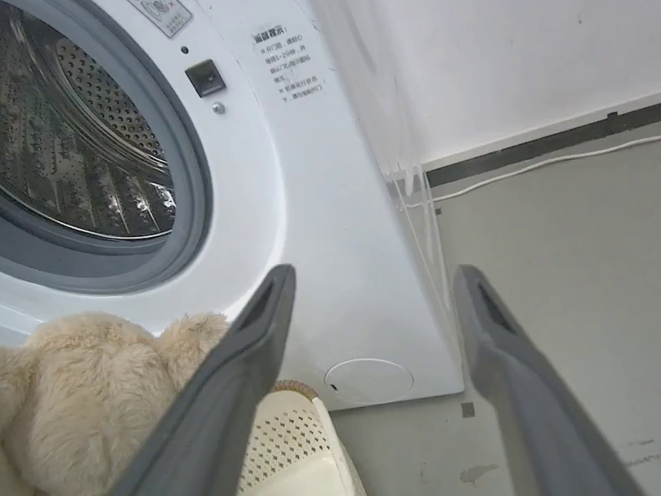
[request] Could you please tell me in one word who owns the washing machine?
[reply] Unknown
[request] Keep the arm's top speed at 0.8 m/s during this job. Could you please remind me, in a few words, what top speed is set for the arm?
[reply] 0.8 m/s
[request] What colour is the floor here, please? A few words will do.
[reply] A plain grey floor
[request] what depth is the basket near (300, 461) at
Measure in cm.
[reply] 55.2
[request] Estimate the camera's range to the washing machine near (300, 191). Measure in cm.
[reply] 33.1
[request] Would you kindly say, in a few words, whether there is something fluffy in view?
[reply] Yes, something fluffy is visible.
